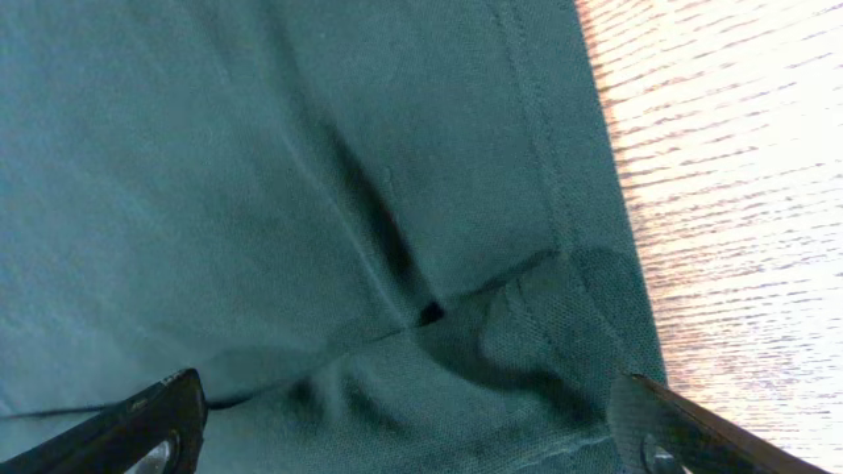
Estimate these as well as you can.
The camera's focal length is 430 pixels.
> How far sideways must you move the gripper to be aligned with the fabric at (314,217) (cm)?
left 3.7 centimetres
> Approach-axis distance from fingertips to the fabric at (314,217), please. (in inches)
2.7 inches
